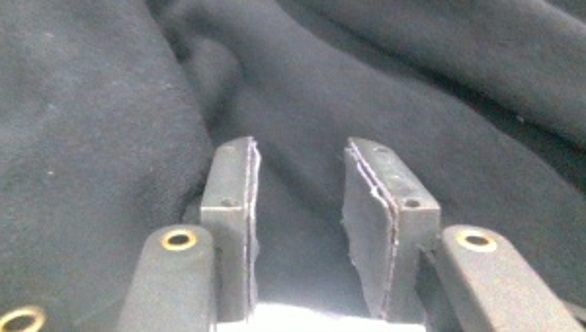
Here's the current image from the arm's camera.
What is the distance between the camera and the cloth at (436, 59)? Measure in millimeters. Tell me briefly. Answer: 142 millimetres.
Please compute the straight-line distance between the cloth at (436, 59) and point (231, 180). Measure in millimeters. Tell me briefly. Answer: Close to 91 millimetres.
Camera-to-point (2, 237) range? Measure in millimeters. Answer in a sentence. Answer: It's about 91 millimetres away.
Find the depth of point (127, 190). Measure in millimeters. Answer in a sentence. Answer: The depth is 103 millimetres.
